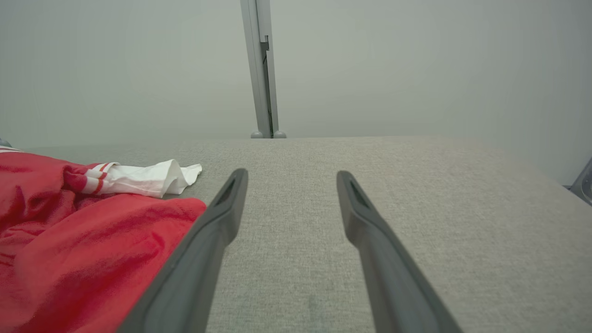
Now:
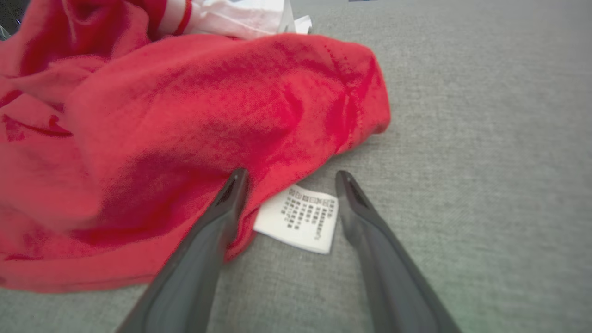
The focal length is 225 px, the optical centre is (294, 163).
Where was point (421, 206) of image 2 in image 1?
[226, 300]
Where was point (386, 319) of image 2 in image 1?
on the gripper
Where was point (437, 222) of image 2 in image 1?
[232, 308]
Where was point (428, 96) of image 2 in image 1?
[252, 226]
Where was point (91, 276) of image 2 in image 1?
out of view
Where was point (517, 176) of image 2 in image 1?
[280, 274]
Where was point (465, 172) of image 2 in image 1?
[255, 275]
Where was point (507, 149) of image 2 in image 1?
[280, 258]
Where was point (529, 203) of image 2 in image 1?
[281, 290]
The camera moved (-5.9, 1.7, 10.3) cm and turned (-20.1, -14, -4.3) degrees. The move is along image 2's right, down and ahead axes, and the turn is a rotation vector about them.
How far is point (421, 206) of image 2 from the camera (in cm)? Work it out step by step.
In image 1: (226, 300)
Lens distortion: small
Without the rotation = (226, 300) rotated by (20.1, 14, 4.3) degrees = (282, 202)
Shift in x = 282 - 421 = -139 px
Pixels from centre = 282 - 294 = -12 px
Depth = (focal length * move right - pixels from centre * move ahead) / shift = (225 * (-5.9) - (-12) * 10.3) / (-139) = (-1327.5 - (-123.6)) / (-139) = -1203.9 / (-139) = 8.7 cm
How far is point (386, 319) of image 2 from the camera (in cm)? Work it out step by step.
In image 1: it moves with the camera, so can't triangulate
Depth by eye ≈ 5.6 cm
